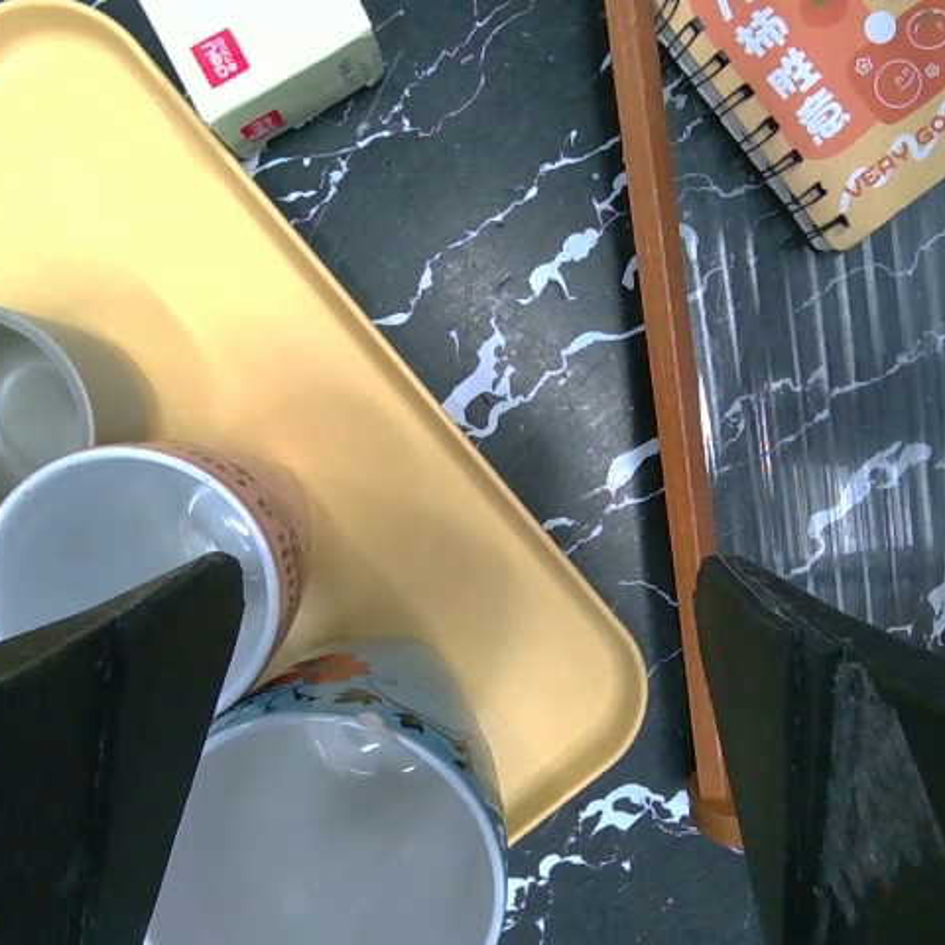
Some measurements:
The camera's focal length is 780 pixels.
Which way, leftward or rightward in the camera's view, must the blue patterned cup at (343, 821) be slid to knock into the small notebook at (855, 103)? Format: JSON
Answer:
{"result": "rightward"}
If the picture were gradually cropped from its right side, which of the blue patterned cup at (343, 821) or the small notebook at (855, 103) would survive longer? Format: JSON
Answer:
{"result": "the blue patterned cup"}
